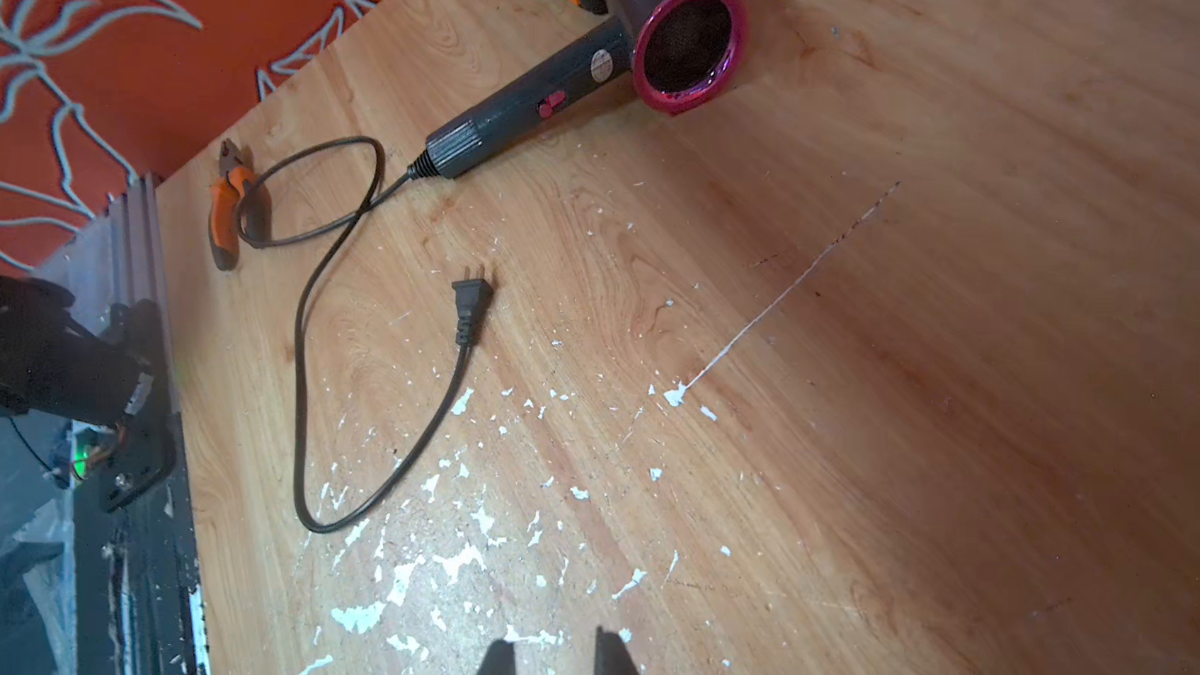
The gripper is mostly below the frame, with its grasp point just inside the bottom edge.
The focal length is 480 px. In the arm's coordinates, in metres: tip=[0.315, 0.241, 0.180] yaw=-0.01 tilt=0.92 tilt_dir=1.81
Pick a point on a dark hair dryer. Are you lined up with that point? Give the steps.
Dark hair dryer: at (672, 34)
Going straight down, the gripper lands at: (658, 636)
Offset right in the picture ≈ 0.042 m
Offset up in the picture ≈ 0.337 m
Picture right, in the arm's axes = (cos(yaw), sin(yaw)) = (cos(-0.01), sin(-0.01)) = (1.000, -0.010)
Picture up, in the arm's axes = (-sin(yaw), cos(yaw)) = (0.010, 1.000)
Move = offset right * picture right + offset up * picture up = 0.042 * (1.000, -0.010) + 0.337 * (0.010, 1.000) = (0.045, 0.337) m
Target = tip + move = (0.315, 0.241) + (0.045, 0.337) = (0.360, 0.578) m
Length of the move = sqrt(0.045^2 + 0.337^2) = 0.340 m
Lined up (within 0.02 m)? 0.340 >= 0.02, so no
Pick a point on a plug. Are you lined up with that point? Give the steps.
Plug: at (474, 293)
Going straight down, the gripper lands at: (658, 636)
Offset right in the picture ≈ -0.110 m
Offset up in the picture ≈ 0.200 m
Picture right, in the arm's axes = (cos(yaw), sin(yaw)) = (cos(-0.01), sin(-0.01)) = (1.000, -0.010)
Picture up, in the arm's axes = (-sin(yaw), cos(yaw)) = (0.010, 1.000)
Move = offset right * picture right + offset up * picture up = -0.110 * (1.000, -0.010) + 0.200 * (0.010, 1.000) = (-0.108, 0.201) m
Target = tip + move = (0.315, 0.241) + (-0.108, 0.201) = (0.207, 0.442) m
Length of the move = sqrt((-0.108)^2 + 0.201^2) = 0.228 m
Lined up (within 0.02 m)? 0.228 >= 0.02, so no
